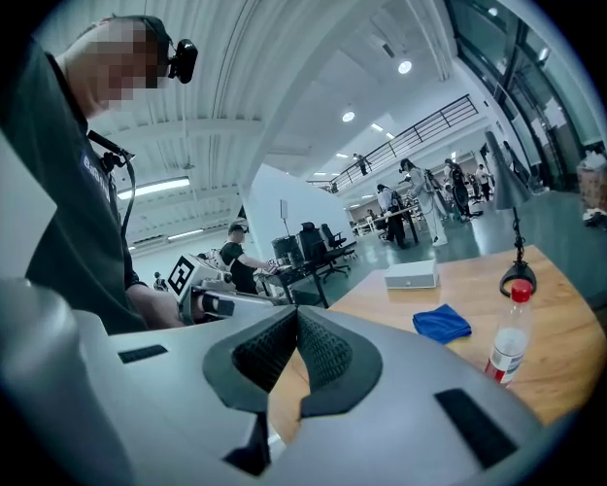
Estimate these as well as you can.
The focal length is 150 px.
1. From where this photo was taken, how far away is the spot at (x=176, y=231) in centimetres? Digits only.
355
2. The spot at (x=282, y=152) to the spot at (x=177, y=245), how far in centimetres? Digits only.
411
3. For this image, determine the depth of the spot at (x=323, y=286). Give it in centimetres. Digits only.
240
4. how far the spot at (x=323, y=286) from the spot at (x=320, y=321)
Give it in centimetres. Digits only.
243
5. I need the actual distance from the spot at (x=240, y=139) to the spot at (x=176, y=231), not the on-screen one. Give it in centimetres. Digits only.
351
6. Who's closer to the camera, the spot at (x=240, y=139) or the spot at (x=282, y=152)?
spot at (x=240, y=139)
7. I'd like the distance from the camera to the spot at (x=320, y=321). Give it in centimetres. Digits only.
9
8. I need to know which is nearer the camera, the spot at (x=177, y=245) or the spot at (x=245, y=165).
spot at (x=245, y=165)
